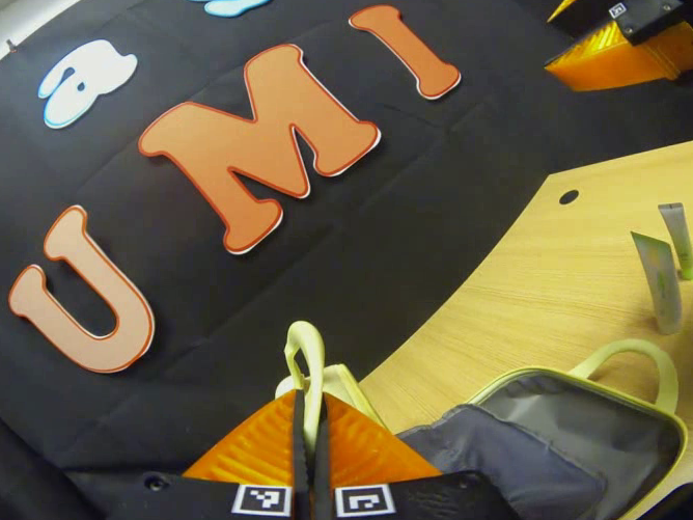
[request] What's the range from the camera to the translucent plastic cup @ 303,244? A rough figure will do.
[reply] translucent plastic cup not found
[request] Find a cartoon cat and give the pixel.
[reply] can't see any cartoon cat
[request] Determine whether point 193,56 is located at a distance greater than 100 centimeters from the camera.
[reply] no
